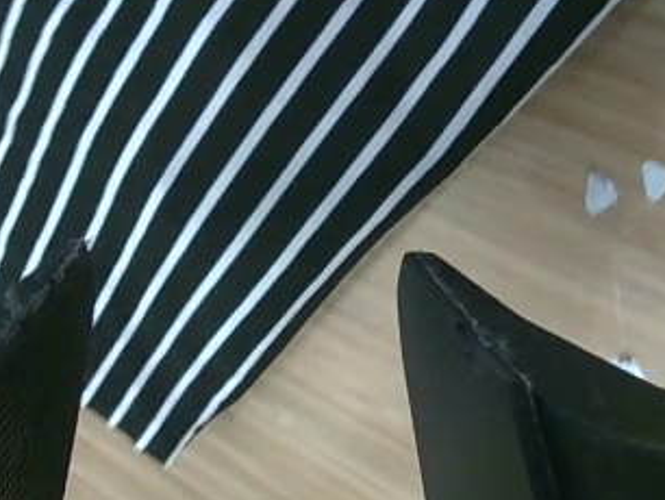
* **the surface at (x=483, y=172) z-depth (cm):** 17.3
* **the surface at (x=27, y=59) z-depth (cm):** 17.9
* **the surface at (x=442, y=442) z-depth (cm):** 12.2
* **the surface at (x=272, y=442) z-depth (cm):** 23.1
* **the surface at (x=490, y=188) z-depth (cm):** 17.4
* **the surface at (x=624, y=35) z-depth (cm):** 15.0
